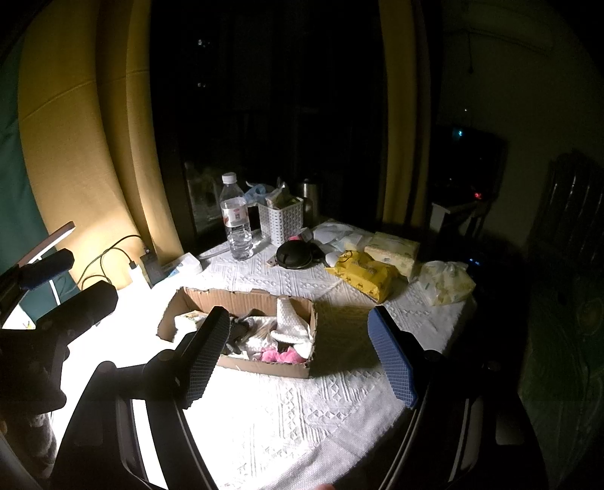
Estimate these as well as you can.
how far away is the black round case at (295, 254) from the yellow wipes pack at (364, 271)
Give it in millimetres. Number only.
168
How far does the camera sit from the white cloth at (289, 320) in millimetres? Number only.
381
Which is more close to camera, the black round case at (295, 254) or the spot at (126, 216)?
spot at (126, 216)
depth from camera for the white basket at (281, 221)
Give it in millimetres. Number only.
601
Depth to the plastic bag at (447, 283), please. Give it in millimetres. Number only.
438
